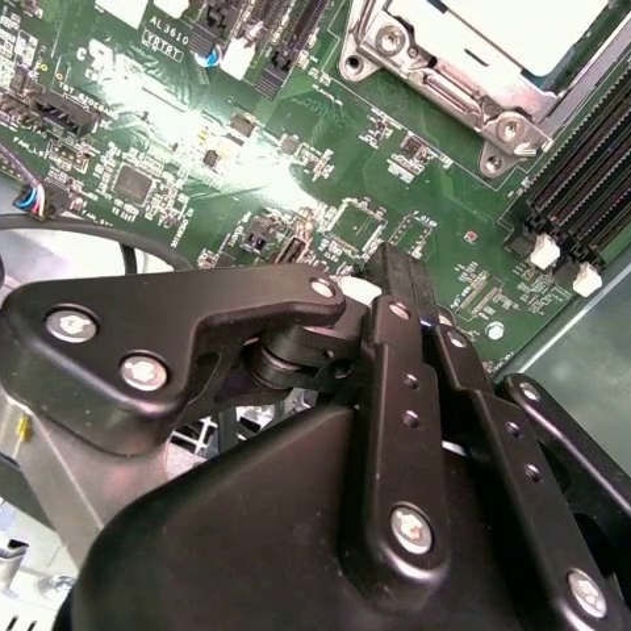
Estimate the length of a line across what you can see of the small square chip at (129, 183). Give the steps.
Actual span ≈ 1.1 cm
Endpoints: (117, 177), (148, 193)
Span in pixels = sqrt((148 - 117)^2 + (193 - 177)^2) = 35 px
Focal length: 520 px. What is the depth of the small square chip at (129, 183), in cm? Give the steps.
Depth = focal length * actual span / span in pixels = 520 * 1.1 / 35 = 16.3 cm
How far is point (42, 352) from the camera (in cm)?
6.3
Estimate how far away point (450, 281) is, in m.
0.199
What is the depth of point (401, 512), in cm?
6.3
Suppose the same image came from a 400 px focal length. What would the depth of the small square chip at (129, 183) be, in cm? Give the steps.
Depth = focal length * actual span / span in pixels = 400 * 1.1 / 35 = 12.6 cm
